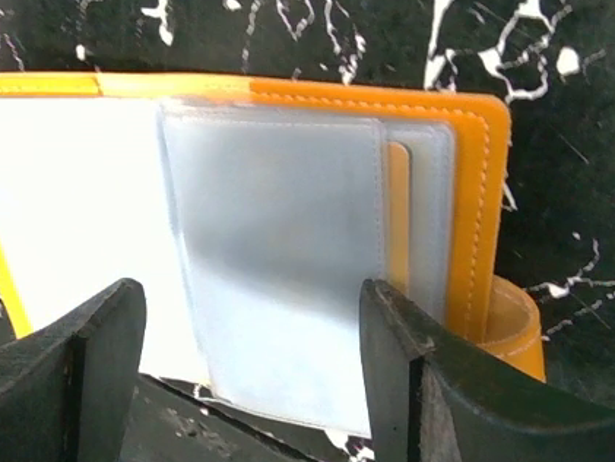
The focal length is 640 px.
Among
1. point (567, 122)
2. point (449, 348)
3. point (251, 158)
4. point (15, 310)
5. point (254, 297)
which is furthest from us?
point (15, 310)

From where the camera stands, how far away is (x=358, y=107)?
13.3cm

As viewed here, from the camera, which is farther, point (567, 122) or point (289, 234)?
point (289, 234)

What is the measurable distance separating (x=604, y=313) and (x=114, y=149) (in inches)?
4.83

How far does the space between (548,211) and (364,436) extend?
3.40 inches

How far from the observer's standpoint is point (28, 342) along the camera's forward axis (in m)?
0.101

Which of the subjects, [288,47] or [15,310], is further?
[15,310]

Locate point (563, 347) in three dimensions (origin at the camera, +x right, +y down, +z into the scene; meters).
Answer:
(0.059, 0.027, 0.150)

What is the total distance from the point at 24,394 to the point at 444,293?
0.095 m

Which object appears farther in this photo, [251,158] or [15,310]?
[15,310]

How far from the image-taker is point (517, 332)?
0.452 ft

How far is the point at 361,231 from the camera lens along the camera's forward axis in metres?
0.144

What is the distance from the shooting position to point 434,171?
0.132 m

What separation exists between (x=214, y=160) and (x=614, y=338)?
100mm

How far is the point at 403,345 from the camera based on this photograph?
10.1 centimetres

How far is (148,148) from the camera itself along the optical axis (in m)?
0.156

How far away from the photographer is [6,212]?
0.606ft

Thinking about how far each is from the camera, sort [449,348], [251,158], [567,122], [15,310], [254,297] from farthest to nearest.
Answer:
[15,310]
[254,297]
[251,158]
[567,122]
[449,348]

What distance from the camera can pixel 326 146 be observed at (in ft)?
0.447

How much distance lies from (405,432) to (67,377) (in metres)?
0.052

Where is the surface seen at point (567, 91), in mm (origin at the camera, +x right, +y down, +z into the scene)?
(50, -27, 122)

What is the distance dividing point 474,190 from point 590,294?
1.44 inches

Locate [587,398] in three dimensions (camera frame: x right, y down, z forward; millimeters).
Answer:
(67, 40, 155)
